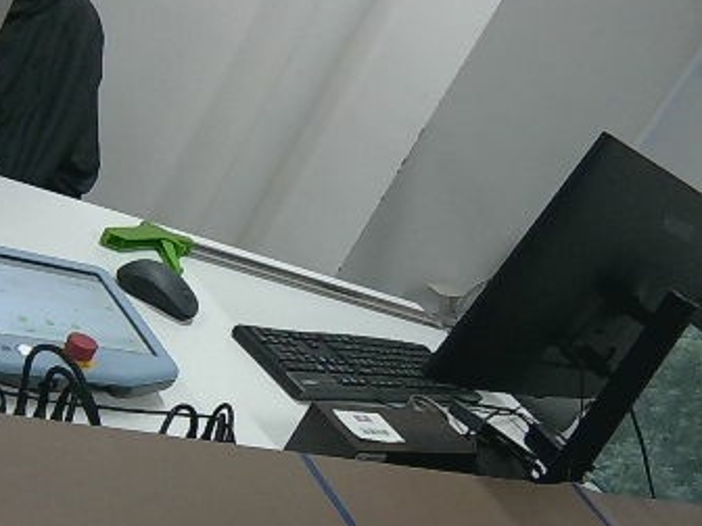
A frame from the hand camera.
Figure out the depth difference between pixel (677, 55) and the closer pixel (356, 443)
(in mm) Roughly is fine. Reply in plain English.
Relative to the camera, pixel (677, 55) is deeper than pixel (356, 443) by 1701 millimeters.
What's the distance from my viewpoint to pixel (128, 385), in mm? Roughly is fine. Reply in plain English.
From the viewpoint of this photo, pixel (128, 385) is 913 millimeters away.
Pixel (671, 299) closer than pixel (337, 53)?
yes
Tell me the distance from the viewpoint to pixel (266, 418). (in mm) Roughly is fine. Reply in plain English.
From the viewpoint of this photo, pixel (266, 418) is 1062 millimeters away.
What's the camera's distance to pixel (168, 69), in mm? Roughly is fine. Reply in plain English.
The z-distance from the camera to pixel (168, 69) is 2667 millimeters.
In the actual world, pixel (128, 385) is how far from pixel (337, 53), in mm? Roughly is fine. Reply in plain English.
The distance separating pixel (128, 385) and pixel (337, 53) is roughly 1827 millimeters.
